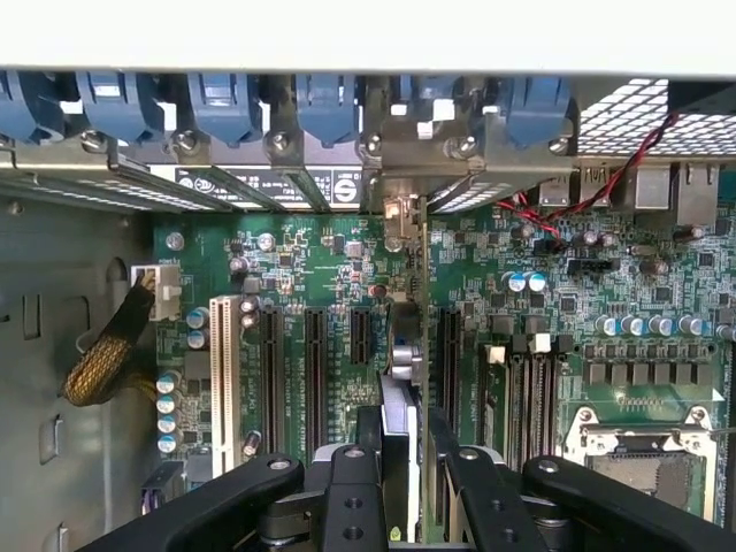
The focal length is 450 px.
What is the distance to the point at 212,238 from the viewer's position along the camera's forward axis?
0.207 metres

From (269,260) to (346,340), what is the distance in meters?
0.051

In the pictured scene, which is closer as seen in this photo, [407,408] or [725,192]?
[407,408]

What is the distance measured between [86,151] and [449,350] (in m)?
0.160

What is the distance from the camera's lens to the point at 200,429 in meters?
0.210

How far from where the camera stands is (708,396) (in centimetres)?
21.6

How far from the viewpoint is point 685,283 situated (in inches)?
8.39

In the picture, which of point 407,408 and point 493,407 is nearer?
point 407,408

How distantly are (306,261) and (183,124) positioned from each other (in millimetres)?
115

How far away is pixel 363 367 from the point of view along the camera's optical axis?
212 millimetres

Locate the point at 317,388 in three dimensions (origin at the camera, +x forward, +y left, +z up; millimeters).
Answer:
(209, 23, -49)

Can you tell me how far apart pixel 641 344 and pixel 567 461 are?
139 millimetres

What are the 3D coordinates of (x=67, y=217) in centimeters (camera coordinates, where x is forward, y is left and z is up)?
(15.7, 10.5, 2.2)

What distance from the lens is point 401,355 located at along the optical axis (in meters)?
0.148

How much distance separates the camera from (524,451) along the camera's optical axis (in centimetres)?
21.3

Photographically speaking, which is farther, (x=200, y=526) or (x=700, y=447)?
(x=700, y=447)

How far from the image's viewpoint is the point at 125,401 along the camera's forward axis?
19.4 cm
